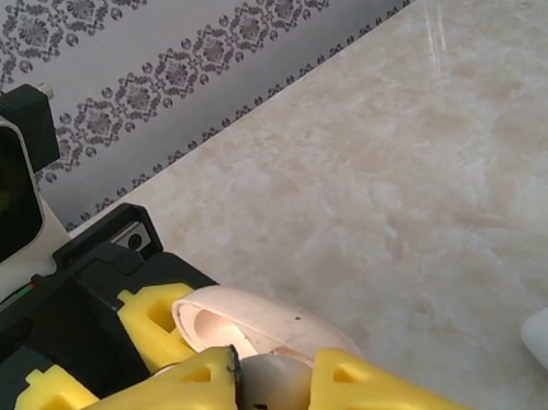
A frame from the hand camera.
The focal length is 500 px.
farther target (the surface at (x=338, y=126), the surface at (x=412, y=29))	surface at (x=412, y=29)
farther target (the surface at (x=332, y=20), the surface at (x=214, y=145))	surface at (x=332, y=20)
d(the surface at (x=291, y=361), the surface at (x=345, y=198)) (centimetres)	42.0
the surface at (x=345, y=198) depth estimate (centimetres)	50.3
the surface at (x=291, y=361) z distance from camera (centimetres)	9.0
